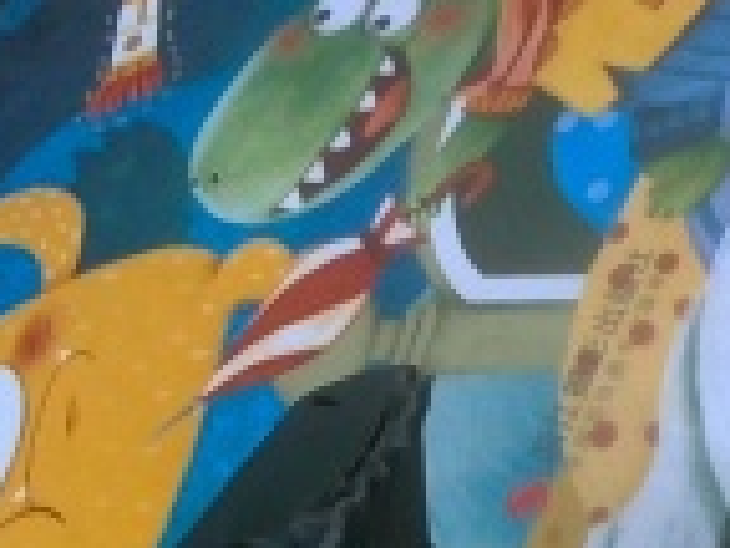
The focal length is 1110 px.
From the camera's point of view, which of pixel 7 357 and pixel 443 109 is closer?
pixel 443 109

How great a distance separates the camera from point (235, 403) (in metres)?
0.179

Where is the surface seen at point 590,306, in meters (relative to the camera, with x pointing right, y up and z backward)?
(0.031, -0.004, -0.152)

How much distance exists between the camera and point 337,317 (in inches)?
7.00

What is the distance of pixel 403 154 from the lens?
0.626 feet

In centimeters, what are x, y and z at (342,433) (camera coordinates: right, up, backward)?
(-0.1, -1.2, -8.8)

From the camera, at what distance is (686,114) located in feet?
0.529

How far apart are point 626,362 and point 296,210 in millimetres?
74

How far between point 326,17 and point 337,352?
0.080m

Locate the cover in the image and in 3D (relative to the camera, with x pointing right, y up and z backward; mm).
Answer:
(185, 235), at (-30, 6, -210)

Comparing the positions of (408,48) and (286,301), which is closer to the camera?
(286,301)

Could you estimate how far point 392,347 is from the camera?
16.8 cm

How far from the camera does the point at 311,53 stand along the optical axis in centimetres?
22.1

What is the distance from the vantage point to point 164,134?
9.14 inches

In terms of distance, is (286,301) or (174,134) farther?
(174,134)

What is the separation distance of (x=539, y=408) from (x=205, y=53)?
12.5 cm

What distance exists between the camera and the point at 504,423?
0.148 metres
